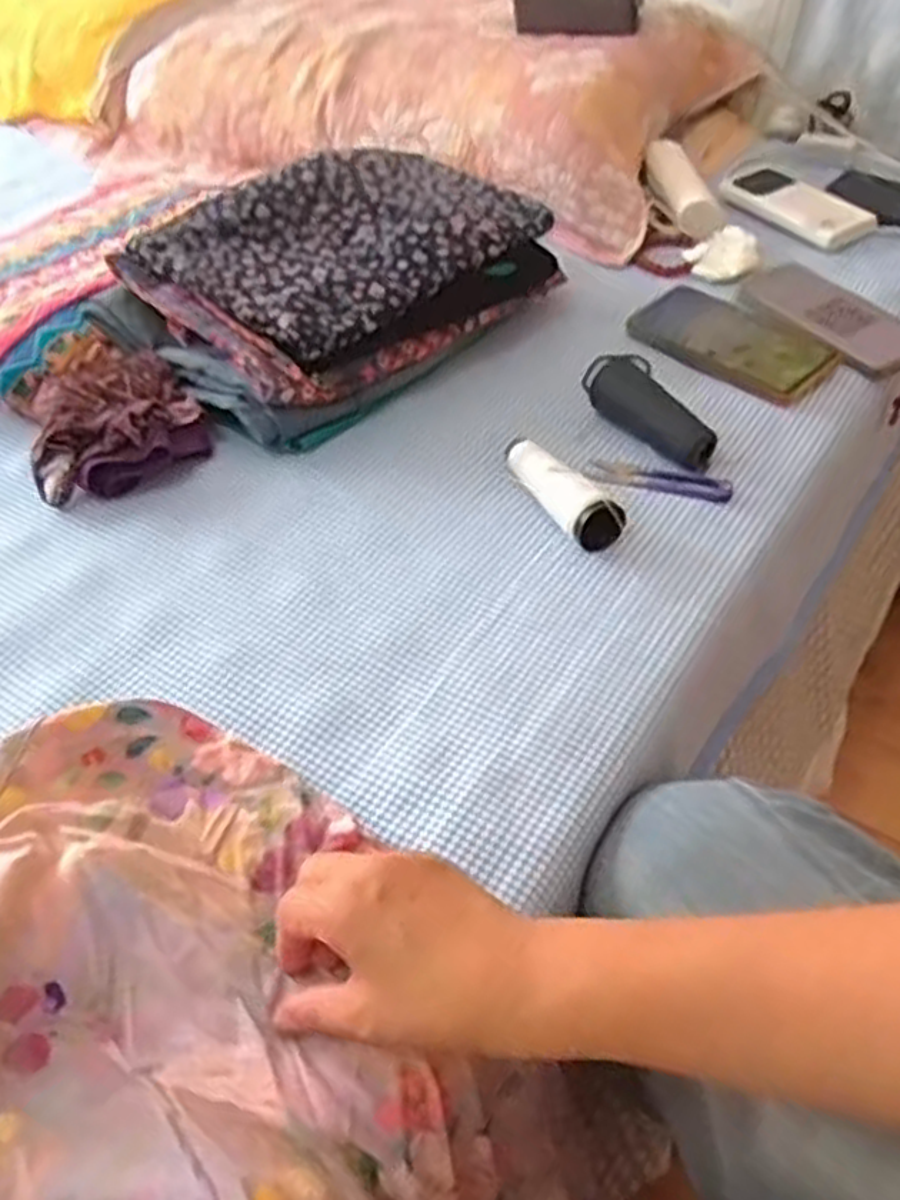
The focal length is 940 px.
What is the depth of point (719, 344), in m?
0.774
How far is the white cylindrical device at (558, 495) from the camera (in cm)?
63.0
